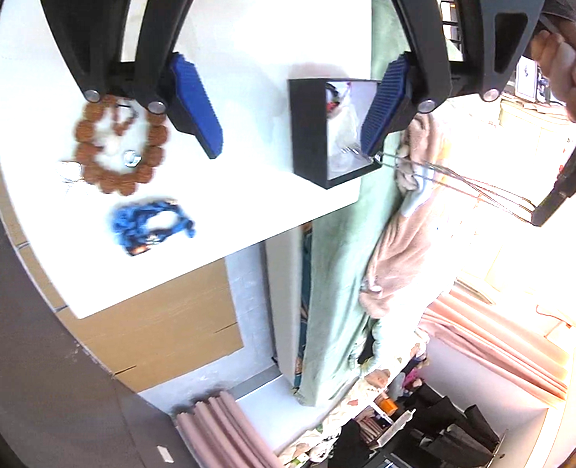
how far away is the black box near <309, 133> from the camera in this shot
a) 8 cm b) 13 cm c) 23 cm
c
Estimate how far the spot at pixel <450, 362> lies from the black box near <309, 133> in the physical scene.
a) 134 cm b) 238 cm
b
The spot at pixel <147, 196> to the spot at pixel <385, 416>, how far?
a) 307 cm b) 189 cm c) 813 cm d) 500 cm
b
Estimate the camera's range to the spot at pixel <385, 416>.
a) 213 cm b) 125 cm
b
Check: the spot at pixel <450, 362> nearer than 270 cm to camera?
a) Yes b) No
a
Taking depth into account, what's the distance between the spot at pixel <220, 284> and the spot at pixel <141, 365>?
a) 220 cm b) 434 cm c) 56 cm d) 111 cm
c
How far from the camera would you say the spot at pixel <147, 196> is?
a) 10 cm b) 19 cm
b
